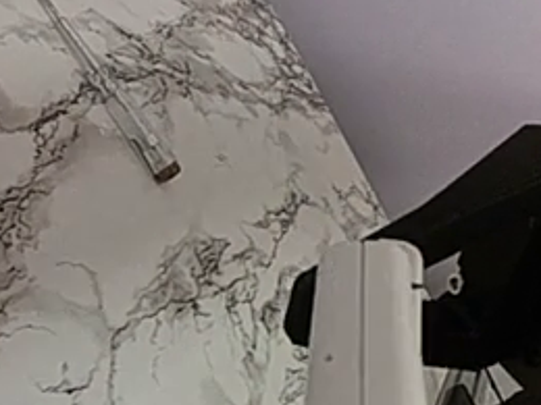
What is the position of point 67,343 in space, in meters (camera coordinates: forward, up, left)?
(0.279, -0.056, 0.085)

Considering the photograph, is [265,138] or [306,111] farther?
[306,111]

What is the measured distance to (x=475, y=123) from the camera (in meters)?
0.681

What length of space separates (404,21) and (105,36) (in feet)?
1.221

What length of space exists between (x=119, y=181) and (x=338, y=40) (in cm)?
41.7

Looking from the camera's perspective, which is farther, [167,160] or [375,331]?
[167,160]

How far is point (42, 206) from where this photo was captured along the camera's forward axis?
0.305m

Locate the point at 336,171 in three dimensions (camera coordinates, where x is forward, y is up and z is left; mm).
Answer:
(627, 28, -58)

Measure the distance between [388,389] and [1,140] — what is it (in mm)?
263

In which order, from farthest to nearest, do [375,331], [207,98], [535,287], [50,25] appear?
[207,98], [50,25], [535,287], [375,331]

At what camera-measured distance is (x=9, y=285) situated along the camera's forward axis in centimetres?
26.8

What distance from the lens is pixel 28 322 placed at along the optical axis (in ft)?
0.876

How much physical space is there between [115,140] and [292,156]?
8.29 inches

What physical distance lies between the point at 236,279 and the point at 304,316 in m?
0.276

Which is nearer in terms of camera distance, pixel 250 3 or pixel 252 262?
pixel 252 262

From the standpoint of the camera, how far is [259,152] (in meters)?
0.516

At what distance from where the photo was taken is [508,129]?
66.8 cm

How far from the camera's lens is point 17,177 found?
300 millimetres

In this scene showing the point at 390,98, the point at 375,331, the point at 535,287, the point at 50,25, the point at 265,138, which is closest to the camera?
the point at 375,331

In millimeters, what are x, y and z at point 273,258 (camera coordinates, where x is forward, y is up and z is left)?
(459, -37, -2)

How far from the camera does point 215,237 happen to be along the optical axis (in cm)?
41.3

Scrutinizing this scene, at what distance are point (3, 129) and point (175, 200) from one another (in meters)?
0.119

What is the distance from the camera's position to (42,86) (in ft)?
1.127
